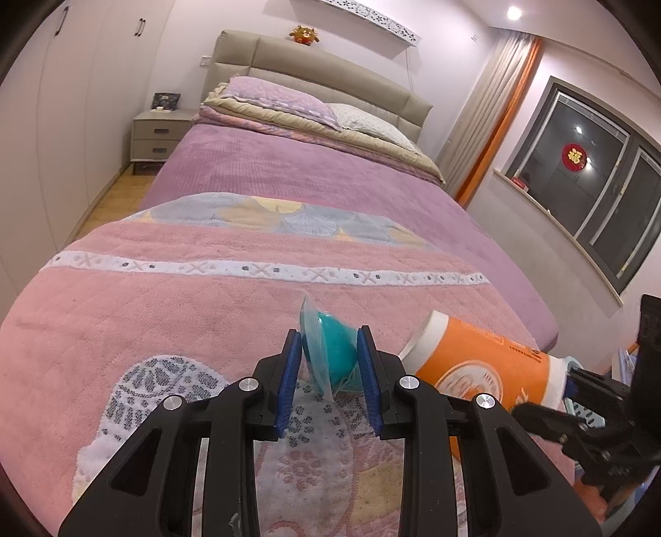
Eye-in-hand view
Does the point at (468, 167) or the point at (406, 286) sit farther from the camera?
The point at (468, 167) is the more distant one.
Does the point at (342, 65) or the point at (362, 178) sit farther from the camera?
The point at (342, 65) is the more distant one.
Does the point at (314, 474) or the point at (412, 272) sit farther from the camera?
The point at (412, 272) is the more distant one.
